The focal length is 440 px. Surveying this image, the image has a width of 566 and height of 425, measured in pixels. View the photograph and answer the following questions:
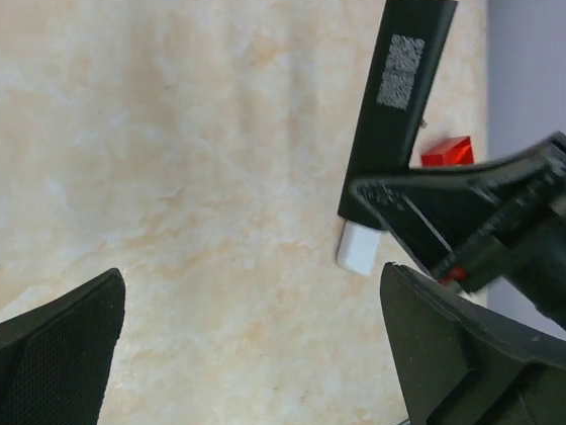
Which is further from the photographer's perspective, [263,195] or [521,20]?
[521,20]

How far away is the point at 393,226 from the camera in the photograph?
29.8cm

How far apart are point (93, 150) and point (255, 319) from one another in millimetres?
218

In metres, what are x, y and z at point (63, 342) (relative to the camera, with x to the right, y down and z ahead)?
(-0.049, 0.029, 0.093)

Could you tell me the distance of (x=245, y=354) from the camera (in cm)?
41.7

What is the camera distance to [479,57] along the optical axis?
78.6cm

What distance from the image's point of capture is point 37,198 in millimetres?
290

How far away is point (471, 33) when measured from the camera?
2.507ft

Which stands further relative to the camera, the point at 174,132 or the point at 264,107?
the point at 264,107

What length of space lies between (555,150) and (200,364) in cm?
31.0

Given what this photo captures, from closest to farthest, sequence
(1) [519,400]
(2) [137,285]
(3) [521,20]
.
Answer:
(1) [519,400] < (2) [137,285] < (3) [521,20]

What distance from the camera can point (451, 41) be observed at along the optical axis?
2.339ft

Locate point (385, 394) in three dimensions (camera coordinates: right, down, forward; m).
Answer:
(0.135, 0.241, 0.581)

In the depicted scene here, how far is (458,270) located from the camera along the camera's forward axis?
0.267 meters

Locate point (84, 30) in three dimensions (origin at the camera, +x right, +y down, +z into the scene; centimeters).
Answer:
(-14.6, -13.3, 31.3)

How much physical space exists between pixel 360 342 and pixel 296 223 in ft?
0.614

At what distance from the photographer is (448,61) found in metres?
0.706

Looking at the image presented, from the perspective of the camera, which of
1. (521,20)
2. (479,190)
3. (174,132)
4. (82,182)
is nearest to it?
(479,190)

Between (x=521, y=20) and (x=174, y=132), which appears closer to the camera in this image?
(x=174, y=132)

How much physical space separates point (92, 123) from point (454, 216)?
10.22 inches

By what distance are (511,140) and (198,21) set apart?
67.1cm

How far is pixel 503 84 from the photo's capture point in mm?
842

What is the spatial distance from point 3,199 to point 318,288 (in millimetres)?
324
